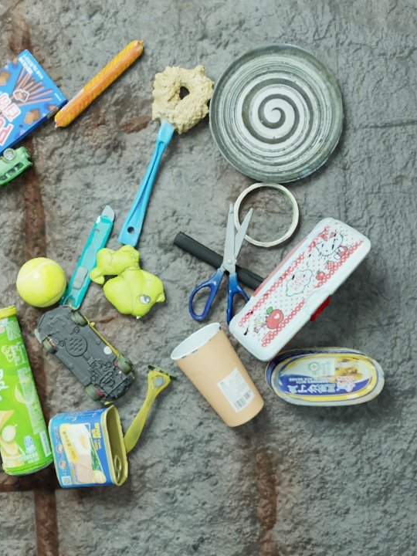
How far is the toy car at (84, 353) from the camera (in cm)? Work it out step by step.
Opposite edges: (44, 313), (124, 393)
Physical span across the line of sight ~ 15.2 cm
Apparent span = sqrt((124 - 44)**2 + (393 - 313)**2) = 113 px
Focal length ~ 710 px
Depth = focal length * physical span / apparent span = 710 * 15.2 / 113 = 95.5 cm
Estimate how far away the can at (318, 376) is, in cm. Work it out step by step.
Opposite edges: (265, 376), (384, 376)
Physical span across the line of sight ~ 15.8 cm
Apparent span = 384 - 265 = 119 px
Depth = focal length * physical span / apparent span = 710 * 15.8 / 119 = 94.3 cm
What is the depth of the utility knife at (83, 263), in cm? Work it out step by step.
Opposite edges: (111, 208), (68, 306)
Physical span across the line of sight ~ 14.5 cm
Apparent span = sqrt((111 - 68)**2 + (306 - 208)**2) = 107 px
Depth = focal length * physical span / apparent span = 710 * 14.5 / 107 = 96.2 cm
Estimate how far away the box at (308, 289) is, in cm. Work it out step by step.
Opposite edges: (354, 228), (245, 348)
Physical span across the line of sight ~ 20.6 cm
Apparent span = sqrt((354 - 245)**2 + (348 - 228)**2) = 162 px
Depth = focal length * physical span / apparent span = 710 * 20.6 / 162 = 90.3 cm
